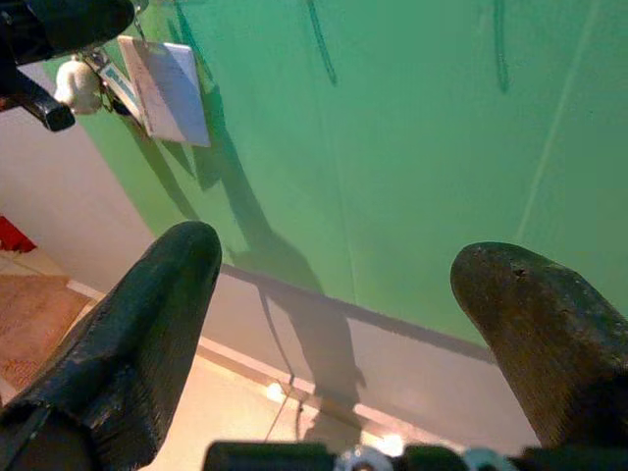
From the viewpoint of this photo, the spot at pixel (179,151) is 34.8 cm away.
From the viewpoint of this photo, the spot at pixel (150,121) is 33.0 cm away.
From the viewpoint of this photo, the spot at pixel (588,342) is 6.1 cm away.
